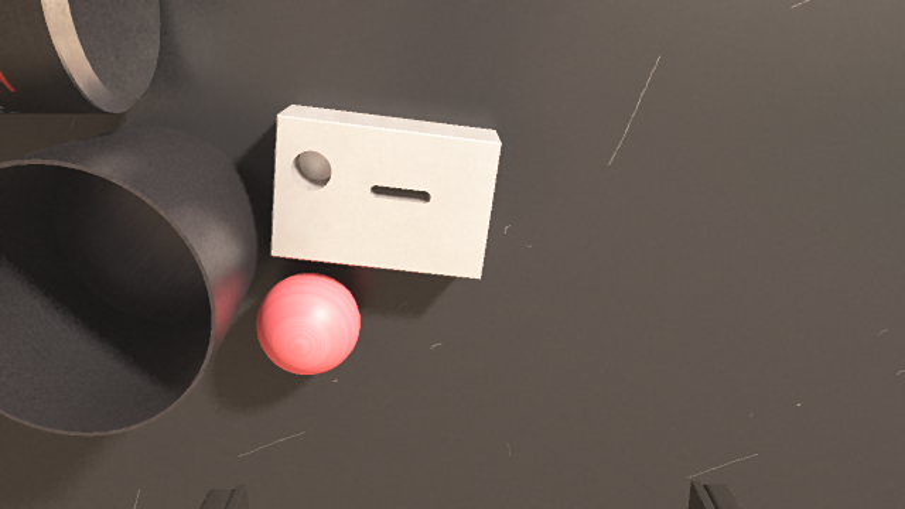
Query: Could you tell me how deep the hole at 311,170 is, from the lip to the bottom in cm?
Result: 1.6
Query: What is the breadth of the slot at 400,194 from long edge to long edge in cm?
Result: 0.5
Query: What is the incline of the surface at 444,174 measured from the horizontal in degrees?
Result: 0
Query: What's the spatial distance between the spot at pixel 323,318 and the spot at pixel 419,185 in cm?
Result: 6.1
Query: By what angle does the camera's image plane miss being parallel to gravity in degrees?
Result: 70
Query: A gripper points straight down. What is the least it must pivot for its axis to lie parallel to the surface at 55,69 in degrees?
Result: 54
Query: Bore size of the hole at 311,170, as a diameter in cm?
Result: 1.4
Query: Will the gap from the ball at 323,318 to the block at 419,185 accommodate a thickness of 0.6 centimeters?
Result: Yes
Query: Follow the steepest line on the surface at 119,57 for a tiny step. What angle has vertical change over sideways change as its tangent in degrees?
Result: 90
